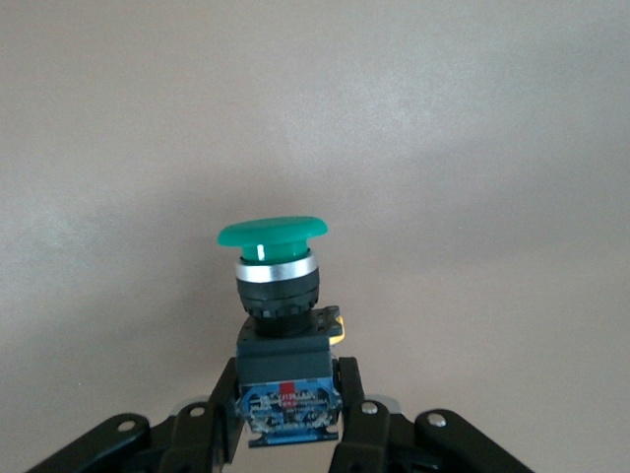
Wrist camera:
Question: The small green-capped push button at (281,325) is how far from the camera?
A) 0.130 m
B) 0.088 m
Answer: A

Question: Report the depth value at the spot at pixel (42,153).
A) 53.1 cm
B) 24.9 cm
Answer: B

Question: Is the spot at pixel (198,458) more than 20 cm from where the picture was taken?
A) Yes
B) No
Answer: B

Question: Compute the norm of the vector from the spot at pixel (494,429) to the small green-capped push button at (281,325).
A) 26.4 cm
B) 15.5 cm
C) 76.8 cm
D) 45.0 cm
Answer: A

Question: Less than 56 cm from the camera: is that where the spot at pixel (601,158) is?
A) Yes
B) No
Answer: A

